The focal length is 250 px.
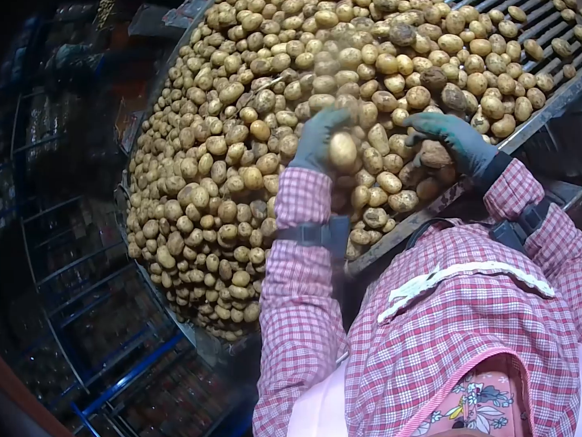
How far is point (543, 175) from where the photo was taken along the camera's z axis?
0.774 meters

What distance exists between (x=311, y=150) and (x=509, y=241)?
1.106ft

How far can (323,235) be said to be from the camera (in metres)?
0.409

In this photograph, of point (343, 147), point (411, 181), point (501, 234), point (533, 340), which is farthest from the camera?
point (411, 181)

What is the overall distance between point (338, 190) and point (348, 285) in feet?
0.757

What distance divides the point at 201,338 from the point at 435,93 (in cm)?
143.7

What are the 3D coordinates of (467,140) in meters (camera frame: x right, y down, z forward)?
(0.247, -0.122, 0.284)

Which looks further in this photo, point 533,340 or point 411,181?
point 411,181

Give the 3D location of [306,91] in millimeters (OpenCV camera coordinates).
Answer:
(25, -295, 531)

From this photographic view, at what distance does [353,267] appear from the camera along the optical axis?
574mm

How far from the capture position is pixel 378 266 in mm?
535

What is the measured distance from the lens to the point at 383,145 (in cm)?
49.4

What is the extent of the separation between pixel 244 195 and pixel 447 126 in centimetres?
47.6

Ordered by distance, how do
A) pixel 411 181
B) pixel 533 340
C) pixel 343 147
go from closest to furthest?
pixel 533 340, pixel 343 147, pixel 411 181

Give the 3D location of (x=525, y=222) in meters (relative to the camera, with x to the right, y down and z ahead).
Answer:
(0.322, -0.003, 0.236)

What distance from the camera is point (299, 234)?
0.392 metres

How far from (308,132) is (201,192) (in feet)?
1.012

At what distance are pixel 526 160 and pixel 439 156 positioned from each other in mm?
1225

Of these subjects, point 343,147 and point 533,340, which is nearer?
point 533,340

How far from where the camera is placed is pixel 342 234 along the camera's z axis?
391 millimetres

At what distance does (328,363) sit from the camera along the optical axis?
0.829 ft

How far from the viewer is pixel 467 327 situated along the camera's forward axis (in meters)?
0.147
